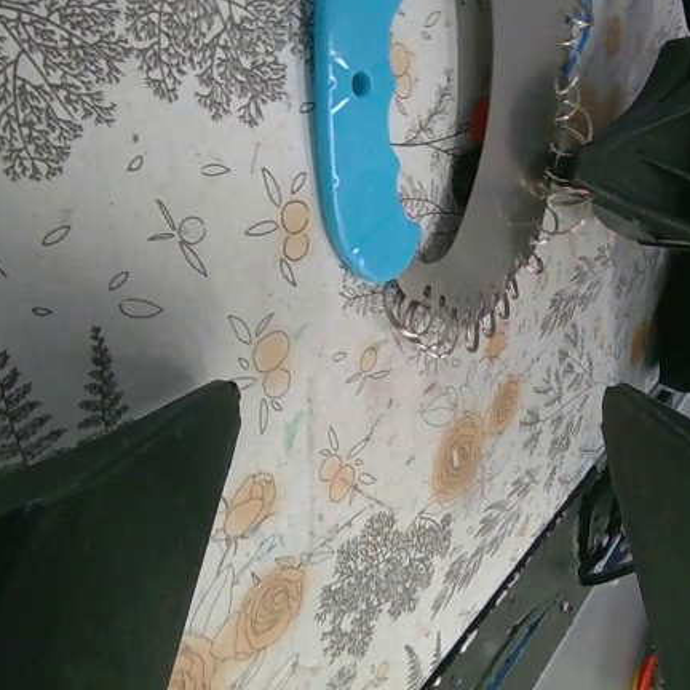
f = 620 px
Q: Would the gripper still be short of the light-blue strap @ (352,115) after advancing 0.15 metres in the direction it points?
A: no
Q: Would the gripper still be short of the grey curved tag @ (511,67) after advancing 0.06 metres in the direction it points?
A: yes
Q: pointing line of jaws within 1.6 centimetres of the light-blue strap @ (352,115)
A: no
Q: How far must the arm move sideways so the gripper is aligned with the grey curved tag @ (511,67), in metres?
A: 0.034 to the right
